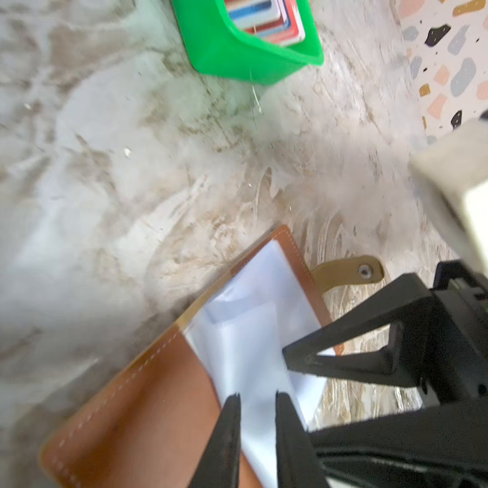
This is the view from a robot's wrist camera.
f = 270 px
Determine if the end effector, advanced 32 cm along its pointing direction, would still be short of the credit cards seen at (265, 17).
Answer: no
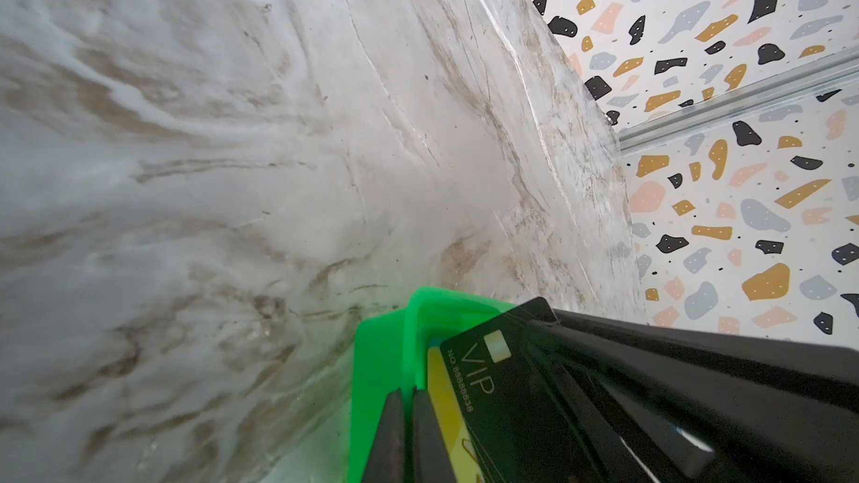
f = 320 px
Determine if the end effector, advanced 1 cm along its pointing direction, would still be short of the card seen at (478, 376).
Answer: yes
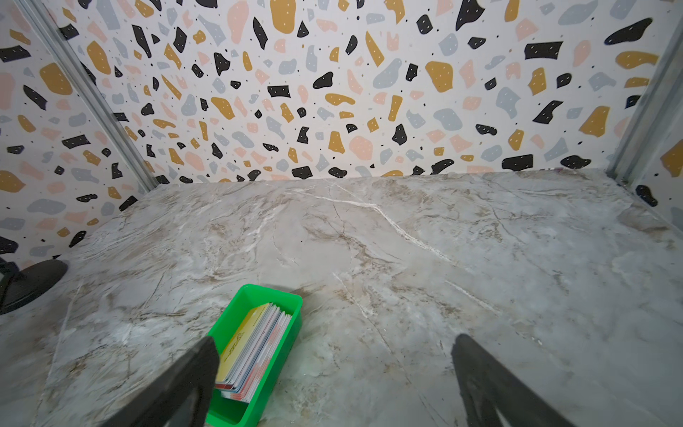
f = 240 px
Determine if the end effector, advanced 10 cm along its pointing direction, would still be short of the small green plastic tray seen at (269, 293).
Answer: yes
